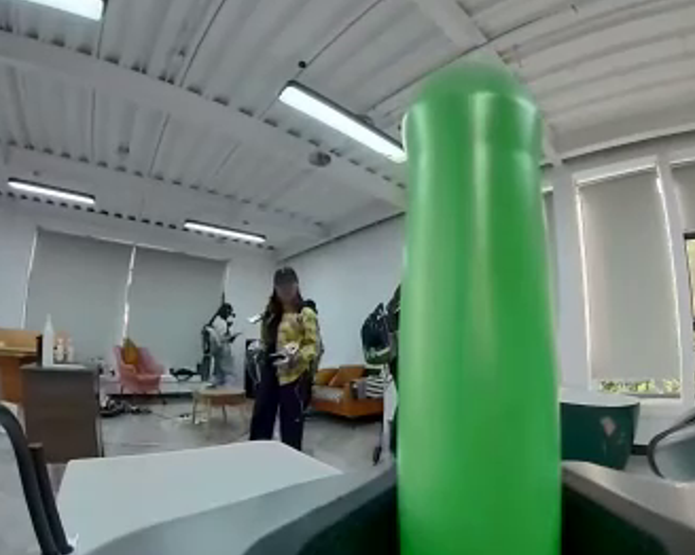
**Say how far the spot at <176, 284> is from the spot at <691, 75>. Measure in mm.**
7023 mm

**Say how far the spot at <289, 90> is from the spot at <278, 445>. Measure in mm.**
2040 mm

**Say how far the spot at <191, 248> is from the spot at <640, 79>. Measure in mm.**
6337 mm

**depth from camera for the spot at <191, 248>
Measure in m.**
5.673 m

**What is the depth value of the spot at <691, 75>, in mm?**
1208 mm

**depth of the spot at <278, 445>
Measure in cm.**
112.5 cm

